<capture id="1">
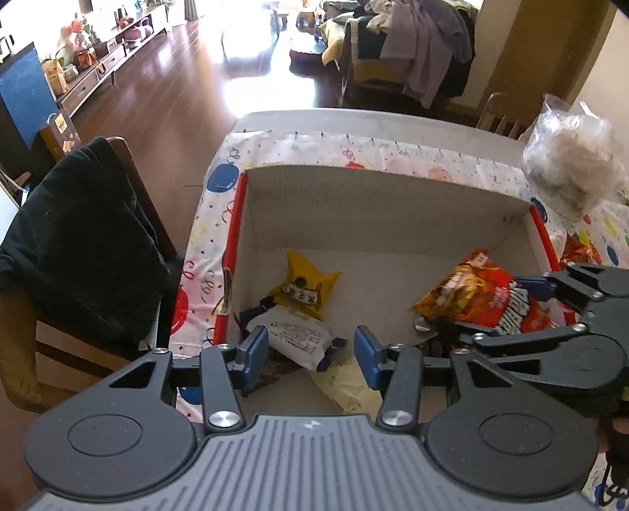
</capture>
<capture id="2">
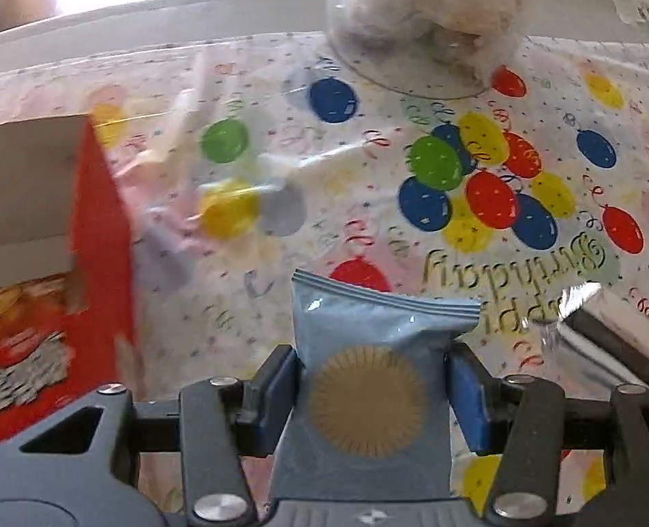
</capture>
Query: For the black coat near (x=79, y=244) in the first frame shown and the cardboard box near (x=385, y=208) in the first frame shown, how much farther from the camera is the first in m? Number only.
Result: 0.081
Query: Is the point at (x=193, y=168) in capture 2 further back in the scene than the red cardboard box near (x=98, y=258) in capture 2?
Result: yes
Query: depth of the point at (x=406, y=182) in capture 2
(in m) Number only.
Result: 0.376
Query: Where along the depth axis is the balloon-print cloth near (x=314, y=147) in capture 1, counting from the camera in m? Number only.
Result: 0.390
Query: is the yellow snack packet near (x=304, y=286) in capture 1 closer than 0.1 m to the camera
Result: no
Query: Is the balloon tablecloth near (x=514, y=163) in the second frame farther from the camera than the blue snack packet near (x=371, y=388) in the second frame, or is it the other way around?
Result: balloon tablecloth
